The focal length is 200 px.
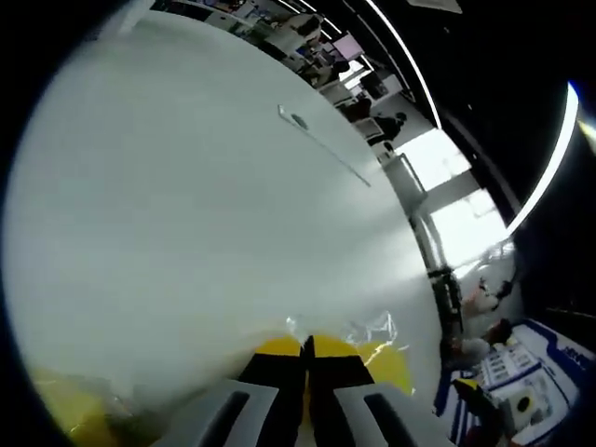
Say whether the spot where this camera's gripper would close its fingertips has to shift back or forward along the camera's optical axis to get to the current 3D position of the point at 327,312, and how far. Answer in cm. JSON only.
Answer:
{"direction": "forward", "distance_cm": 3.1}

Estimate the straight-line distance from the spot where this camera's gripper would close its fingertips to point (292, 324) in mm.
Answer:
9

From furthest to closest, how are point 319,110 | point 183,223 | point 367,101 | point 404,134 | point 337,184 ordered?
point 404,134
point 367,101
point 319,110
point 337,184
point 183,223

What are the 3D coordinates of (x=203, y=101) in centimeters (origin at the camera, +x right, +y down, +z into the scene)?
(-10.7, -14.6, 14.1)

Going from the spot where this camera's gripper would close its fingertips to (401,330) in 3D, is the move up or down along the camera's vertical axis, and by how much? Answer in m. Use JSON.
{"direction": "down", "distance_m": 0.085}

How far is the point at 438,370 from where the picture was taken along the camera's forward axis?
0.393 meters

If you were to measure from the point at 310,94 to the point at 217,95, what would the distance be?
0.510 metres

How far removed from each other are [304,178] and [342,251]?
0.310 ft

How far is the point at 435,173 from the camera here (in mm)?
3917

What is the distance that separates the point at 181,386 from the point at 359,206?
0.336 metres

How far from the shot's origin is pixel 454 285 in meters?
0.690

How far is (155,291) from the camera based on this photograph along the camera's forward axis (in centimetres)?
7.0

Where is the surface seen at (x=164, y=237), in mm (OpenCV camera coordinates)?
(-75, -4, 84)

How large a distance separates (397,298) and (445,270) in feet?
2.374

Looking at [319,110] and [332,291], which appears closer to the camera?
[332,291]

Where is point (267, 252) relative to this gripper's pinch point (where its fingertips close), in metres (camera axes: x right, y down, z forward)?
(-0.026, -0.044, 0.012)

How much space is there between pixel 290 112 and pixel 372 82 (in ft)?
11.182

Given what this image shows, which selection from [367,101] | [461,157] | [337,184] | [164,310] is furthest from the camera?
[461,157]

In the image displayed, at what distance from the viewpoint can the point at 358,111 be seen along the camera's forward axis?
244.4cm

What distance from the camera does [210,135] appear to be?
0.442ft

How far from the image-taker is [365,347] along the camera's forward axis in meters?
0.119

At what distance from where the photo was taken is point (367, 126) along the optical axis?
2451mm

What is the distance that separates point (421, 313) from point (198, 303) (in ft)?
1.553

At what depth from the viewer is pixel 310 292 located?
15.1cm

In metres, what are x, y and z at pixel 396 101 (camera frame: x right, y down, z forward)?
(2.715, -4.371, 4.468)

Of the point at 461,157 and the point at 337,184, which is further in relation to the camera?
the point at 461,157

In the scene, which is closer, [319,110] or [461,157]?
[319,110]
